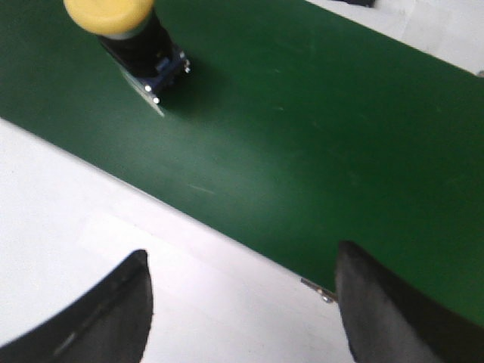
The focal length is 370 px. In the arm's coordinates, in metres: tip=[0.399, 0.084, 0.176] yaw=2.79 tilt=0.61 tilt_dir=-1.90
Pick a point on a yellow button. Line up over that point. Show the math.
Yellow button: pixel (101, 17)
Going straight down, the gripper lands at: (253, 271)
Offset right in the picture ~ -0.056 m
Offset up in the picture ~ 0.100 m
Picture right, in the arm's axes = (cos(yaw), sin(yaw)) = (cos(2.79), sin(2.79)) = (-0.939, 0.344)
Picture up, in the arm's axes = (-sin(yaw), cos(yaw)) = (-0.344, -0.939)
Move = offset right * picture right + offset up * picture up = -0.056 * (-0.939, 0.344) + 0.100 * (-0.344, -0.939) = (0.018, -0.113) m
Goal = tip + move = (0.399, 0.084) + (0.018, -0.113) = (0.417, -0.029) m
Distance to move = sqrt(0.018**2 + (-0.113)**2) = 0.114 m
Already lined up (within 0.02 m)? 0.114 >= 0.02, so no
